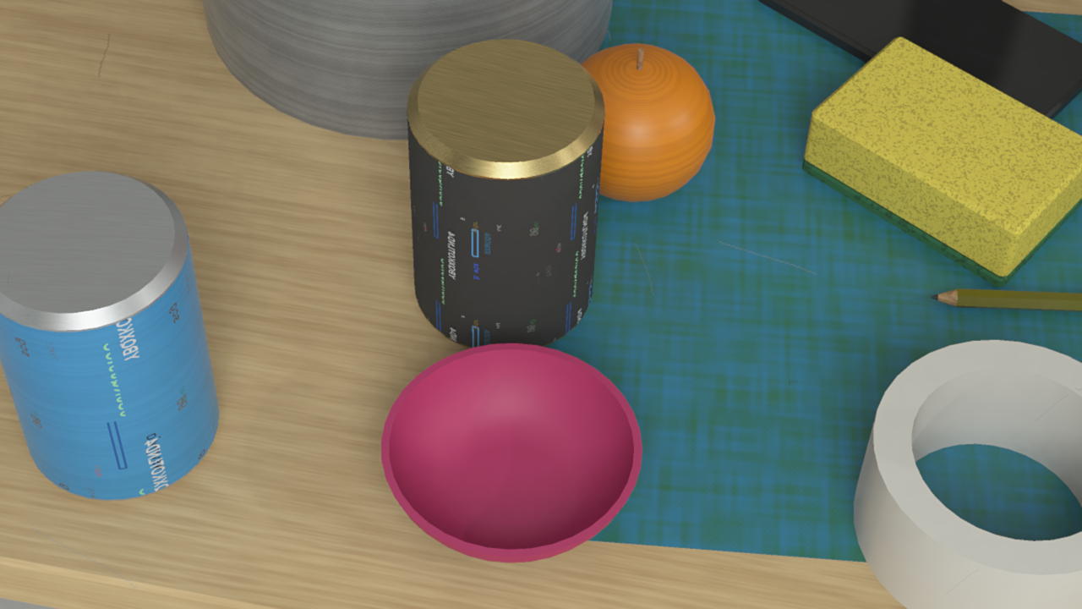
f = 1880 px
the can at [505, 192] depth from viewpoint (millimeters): 686
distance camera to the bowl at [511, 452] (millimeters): 728
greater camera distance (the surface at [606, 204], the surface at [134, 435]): surface at [606, 204]
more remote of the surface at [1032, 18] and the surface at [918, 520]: surface at [1032, 18]
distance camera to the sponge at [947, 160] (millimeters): 789
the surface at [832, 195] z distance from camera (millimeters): 825
